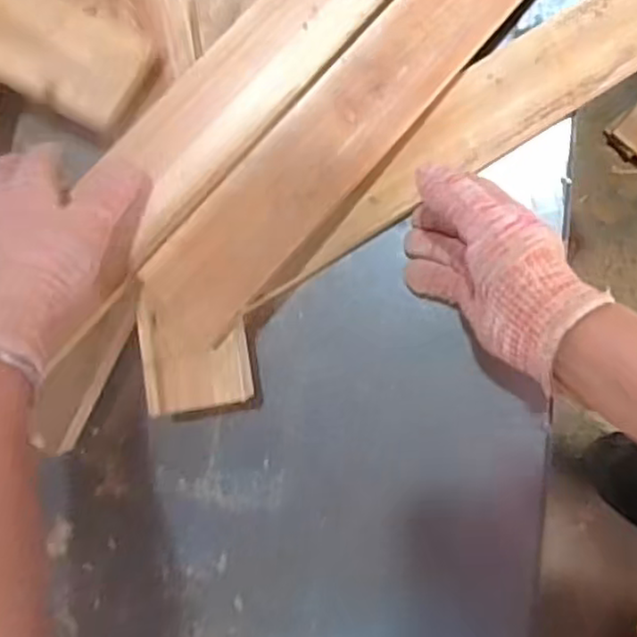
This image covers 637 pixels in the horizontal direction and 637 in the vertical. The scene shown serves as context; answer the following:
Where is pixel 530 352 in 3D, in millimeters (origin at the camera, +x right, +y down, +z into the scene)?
(121, 19, 384)

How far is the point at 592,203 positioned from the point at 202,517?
90.3cm

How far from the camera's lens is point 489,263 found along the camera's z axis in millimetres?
382

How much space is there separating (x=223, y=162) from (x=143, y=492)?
26.6cm

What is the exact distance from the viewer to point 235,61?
468 millimetres

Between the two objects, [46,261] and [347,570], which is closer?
[46,261]

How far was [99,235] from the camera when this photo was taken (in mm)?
439

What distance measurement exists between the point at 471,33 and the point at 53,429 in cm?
42.0

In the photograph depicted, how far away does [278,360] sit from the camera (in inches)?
21.65

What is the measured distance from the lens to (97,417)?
58.9cm

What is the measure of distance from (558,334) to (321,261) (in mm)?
206

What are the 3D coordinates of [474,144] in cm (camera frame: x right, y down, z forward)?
(11.6, -13.0, 48.1)

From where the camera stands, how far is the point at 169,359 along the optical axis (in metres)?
0.51

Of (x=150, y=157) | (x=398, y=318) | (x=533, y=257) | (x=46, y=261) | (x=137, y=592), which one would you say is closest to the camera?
(x=533, y=257)

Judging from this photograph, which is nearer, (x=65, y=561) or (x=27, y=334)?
(x=27, y=334)

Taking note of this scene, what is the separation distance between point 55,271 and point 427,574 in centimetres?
33.9

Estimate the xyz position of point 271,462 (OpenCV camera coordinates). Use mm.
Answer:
(-28, 100, 561)

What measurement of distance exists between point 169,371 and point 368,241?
0.534ft

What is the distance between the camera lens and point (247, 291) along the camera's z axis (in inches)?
19.04

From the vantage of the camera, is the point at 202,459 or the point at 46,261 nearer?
the point at 46,261

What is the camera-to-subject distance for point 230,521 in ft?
1.88

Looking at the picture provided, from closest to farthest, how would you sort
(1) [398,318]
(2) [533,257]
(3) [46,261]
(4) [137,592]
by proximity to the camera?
(2) [533,257] → (3) [46,261] → (1) [398,318] → (4) [137,592]

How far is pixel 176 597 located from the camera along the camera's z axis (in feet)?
1.93
